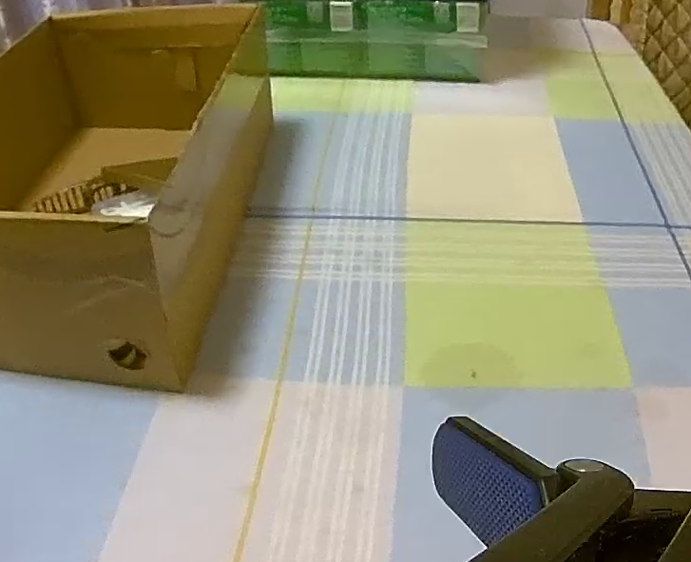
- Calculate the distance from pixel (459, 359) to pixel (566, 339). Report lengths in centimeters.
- 7.6cm.
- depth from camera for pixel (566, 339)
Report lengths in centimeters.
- 45.8cm.
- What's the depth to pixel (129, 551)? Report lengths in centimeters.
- 33.9cm.
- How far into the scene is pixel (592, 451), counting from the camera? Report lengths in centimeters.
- 38.9cm.
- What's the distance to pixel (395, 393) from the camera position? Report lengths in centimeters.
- 42.7cm.
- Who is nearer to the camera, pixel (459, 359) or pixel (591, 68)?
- Pixel (459, 359).
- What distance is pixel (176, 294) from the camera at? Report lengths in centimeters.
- 39.4cm.
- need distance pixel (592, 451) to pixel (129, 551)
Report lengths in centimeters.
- 26.2cm.
